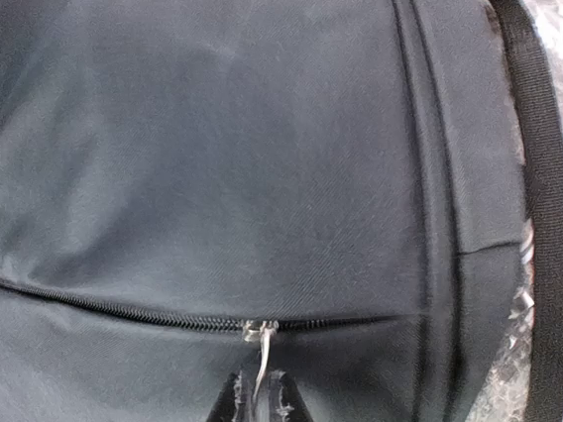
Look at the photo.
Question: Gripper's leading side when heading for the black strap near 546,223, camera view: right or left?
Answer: right

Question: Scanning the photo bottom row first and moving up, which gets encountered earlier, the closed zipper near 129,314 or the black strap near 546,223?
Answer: the closed zipper

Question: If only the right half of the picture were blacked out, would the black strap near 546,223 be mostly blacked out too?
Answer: yes

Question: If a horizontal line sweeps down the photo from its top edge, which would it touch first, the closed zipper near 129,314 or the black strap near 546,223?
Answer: the black strap

